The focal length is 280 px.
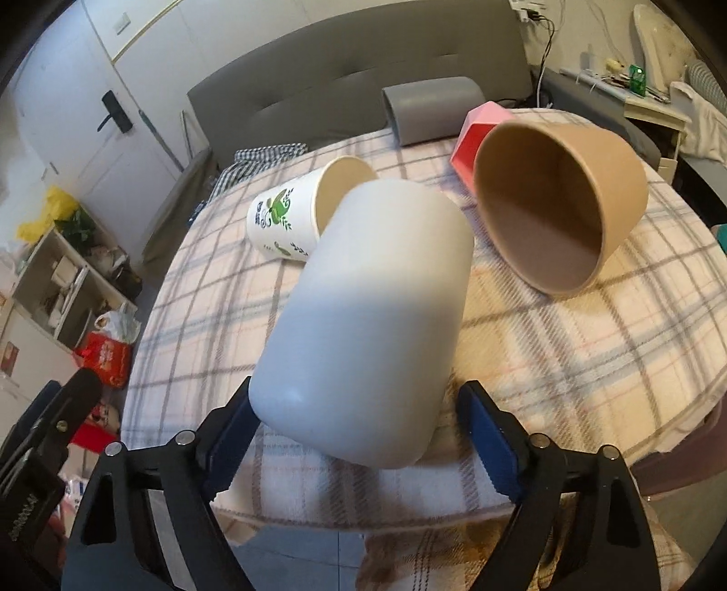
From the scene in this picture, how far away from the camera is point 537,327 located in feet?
0.403

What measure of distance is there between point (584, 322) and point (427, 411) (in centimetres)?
10.5

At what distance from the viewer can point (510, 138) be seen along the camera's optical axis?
10.6 centimetres

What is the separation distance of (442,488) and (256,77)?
1.033 metres

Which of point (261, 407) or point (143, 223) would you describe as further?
point (143, 223)

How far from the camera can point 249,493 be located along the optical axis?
4.53 inches

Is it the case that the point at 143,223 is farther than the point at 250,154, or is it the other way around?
the point at 143,223

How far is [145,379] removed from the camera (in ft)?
0.619

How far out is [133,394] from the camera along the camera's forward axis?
0.603 feet

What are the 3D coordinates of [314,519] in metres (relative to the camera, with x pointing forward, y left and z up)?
(0.101, 0.023, -0.100)

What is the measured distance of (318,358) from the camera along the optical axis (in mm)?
75

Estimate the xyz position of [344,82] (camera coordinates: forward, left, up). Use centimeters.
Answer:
(64.8, 5.9, 67.3)

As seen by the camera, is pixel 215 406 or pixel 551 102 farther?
pixel 551 102

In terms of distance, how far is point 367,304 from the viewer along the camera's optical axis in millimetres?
81

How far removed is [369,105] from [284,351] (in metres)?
0.886

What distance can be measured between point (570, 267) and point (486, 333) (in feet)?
0.205

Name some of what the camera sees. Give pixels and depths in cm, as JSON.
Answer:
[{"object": "white cup", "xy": [364, 318], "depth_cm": 7.9}, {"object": "plaid cloth", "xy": [568, 346], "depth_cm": 11.1}]

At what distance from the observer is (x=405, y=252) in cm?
8.8
